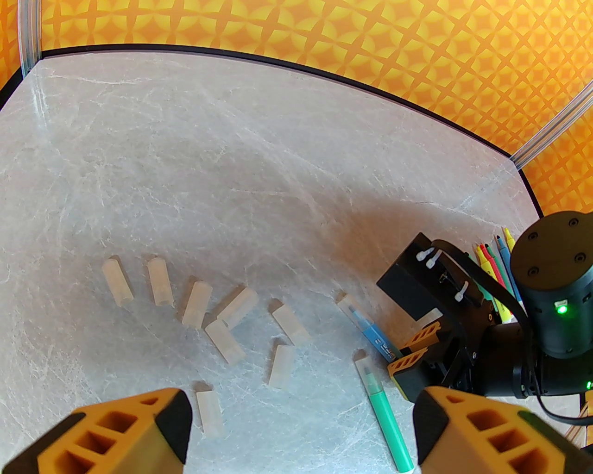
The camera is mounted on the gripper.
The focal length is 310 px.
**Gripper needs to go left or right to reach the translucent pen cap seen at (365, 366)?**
right

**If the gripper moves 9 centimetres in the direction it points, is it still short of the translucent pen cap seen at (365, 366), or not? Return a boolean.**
true

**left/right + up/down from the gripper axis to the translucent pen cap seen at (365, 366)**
7.5 centimetres right, then 13.3 centimetres down

